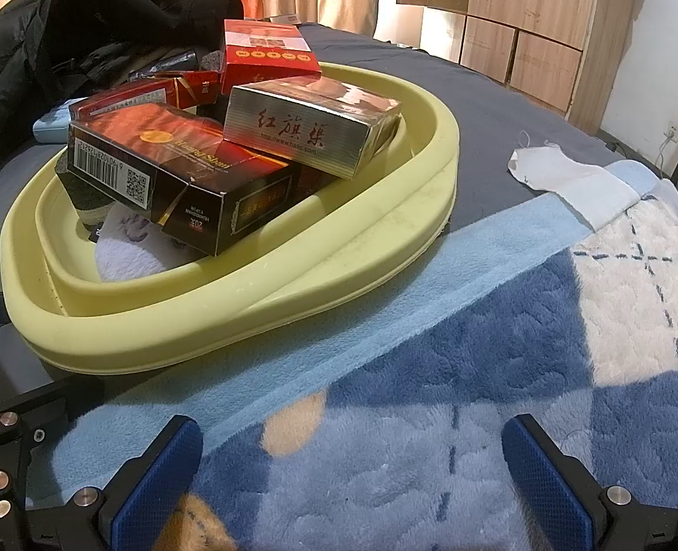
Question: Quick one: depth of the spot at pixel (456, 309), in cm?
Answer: About 14.9 cm from the camera.

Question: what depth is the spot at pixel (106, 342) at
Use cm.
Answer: I'd say 9.9 cm.

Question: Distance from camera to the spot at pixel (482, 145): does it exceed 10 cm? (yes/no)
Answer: Yes.

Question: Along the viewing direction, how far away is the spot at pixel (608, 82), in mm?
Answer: Approximately 1271 mm.

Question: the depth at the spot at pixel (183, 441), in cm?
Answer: Estimated at 9.5 cm.

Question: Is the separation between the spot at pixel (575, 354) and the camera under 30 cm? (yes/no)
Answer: Yes.

